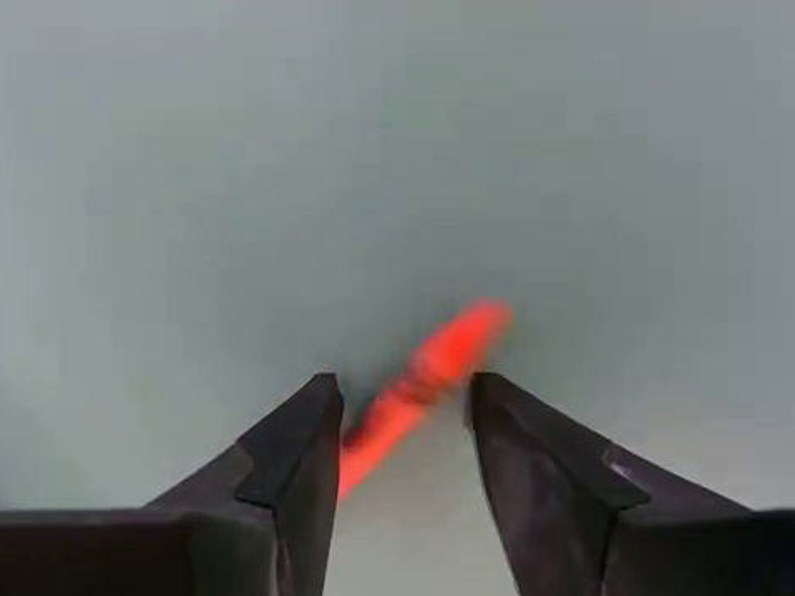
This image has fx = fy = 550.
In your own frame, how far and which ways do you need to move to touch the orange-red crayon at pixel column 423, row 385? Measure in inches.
Right: 0.1 inches, up: 0.2 inches, back: 0.1 inches.
